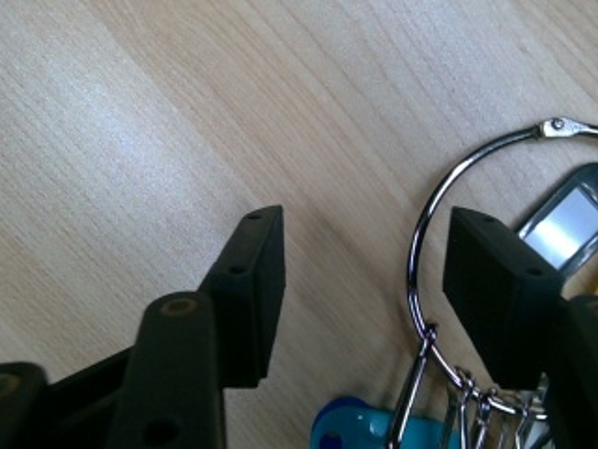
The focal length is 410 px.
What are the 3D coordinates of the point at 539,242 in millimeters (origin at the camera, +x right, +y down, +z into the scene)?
(70, 5, 113)

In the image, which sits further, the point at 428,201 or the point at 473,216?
the point at 428,201

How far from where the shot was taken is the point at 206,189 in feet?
0.395

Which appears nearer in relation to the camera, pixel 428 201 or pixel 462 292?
pixel 462 292

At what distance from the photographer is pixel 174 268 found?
0.123m

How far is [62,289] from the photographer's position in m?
0.125

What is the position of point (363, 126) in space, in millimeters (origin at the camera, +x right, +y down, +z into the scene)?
(19, -28, 116)

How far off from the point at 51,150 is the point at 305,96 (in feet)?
0.245

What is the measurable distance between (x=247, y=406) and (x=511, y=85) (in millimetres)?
124

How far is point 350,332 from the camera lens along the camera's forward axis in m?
0.122

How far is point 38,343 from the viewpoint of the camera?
0.127 meters

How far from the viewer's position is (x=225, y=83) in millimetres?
118

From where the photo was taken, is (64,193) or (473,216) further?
(64,193)

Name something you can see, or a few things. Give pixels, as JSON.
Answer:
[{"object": "key ring", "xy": [597, 206]}]

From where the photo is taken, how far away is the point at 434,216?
0.385ft

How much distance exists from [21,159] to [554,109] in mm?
155

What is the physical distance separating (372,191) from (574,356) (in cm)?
7.0

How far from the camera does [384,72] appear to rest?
0.115 m
